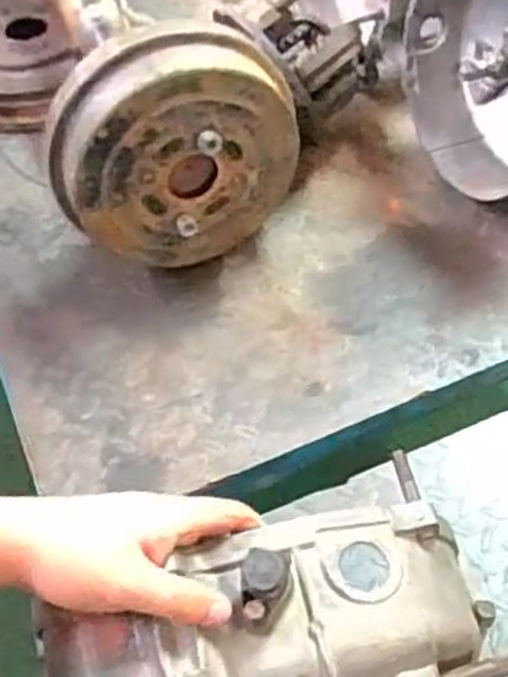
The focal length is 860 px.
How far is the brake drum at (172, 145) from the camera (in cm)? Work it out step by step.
Edges: (43, 145), (300, 145)
Physical size ~ 27.4 cm
Size in pixels = 300 - 43 = 257 px
Depth = focal length * physical size / size in pixels = 860 * 27.4 / 257 = 91.7 cm
